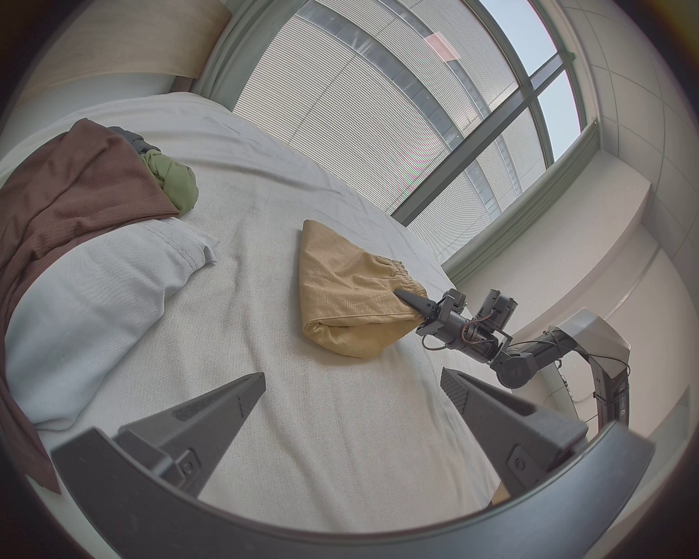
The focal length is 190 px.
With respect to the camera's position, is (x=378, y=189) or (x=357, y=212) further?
(x=378, y=189)

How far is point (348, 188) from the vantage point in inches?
38.06

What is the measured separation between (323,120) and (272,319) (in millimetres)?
1159

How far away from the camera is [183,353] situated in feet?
0.419

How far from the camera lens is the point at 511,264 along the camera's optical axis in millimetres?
1557

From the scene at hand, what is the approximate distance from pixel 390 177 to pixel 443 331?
4.036 ft

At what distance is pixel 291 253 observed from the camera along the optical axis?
312 mm

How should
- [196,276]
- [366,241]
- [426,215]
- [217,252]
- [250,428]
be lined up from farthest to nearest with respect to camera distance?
1. [426,215]
2. [366,241]
3. [217,252]
4. [196,276]
5. [250,428]

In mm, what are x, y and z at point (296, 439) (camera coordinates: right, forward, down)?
(-50, 143, 152)

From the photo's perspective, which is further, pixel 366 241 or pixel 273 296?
pixel 366 241

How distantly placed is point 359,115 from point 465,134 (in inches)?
31.88

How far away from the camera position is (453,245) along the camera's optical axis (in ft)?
5.434

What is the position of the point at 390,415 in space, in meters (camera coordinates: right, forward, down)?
(0.059, 0.231, 0.192)

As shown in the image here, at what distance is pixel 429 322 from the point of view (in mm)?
293

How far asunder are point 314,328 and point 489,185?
1830mm

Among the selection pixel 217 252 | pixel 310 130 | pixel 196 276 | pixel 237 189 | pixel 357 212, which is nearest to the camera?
pixel 196 276

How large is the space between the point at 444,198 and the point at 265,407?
63.67 inches

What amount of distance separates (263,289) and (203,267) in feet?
0.263

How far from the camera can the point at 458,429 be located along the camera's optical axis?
0.287m

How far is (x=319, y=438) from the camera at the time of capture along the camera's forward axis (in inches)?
6.16

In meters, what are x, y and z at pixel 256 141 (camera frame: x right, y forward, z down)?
(-0.343, 0.555, -0.513)

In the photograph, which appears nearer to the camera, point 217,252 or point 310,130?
point 217,252

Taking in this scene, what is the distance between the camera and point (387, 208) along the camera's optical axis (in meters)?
1.389
